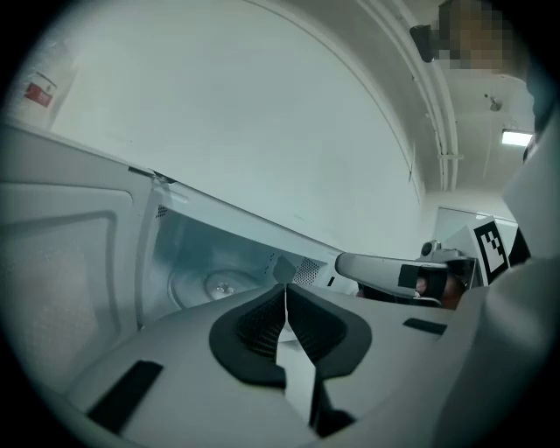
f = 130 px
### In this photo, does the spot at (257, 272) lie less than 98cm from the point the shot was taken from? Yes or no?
yes

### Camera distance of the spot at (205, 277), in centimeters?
Looks like 30.9cm.

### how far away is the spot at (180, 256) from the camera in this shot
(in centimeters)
It's roughly 30.5cm from the lens.

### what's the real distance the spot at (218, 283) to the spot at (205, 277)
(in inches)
1.5in

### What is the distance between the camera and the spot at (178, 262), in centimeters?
It's roughly 28.5cm from the lens.

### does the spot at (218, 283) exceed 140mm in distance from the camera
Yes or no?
yes

